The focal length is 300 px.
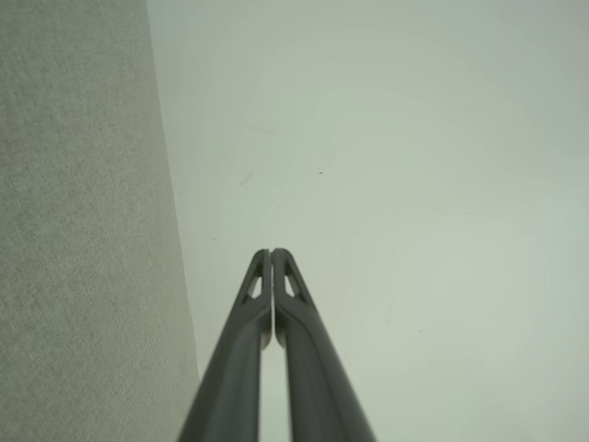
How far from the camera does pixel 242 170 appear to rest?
57.2 cm

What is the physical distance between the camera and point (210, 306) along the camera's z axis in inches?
28.66

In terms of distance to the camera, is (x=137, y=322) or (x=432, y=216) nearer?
(x=137, y=322)

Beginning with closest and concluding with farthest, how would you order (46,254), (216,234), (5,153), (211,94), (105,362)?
(5,153)
(46,254)
(105,362)
(211,94)
(216,234)

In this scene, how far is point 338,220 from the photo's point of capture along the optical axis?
24.28 inches

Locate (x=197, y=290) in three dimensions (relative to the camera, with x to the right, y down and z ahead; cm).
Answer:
(-23.6, 16.7, 71.2)

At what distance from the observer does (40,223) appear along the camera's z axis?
134 millimetres

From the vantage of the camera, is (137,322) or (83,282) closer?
(83,282)

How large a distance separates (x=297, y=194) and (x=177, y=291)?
317mm

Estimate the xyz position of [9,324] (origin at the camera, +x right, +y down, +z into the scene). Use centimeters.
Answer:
(-12.7, 4.7, 11.9)

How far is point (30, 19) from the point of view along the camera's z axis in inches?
4.68

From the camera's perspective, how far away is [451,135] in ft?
1.76

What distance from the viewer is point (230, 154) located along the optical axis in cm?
55.6

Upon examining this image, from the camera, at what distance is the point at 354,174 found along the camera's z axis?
57.2 cm

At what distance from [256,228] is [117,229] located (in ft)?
1.41

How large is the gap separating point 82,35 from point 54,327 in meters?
0.17

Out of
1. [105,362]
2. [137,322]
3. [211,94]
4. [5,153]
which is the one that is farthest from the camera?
[211,94]

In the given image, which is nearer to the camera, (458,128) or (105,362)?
(105,362)

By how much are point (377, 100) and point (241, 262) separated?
0.42 meters

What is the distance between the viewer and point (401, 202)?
59.5cm

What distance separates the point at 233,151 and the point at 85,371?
443 millimetres

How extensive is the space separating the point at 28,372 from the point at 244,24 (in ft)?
1.68

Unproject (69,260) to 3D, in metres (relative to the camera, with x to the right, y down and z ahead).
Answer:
(-0.127, 0.023, 0.156)
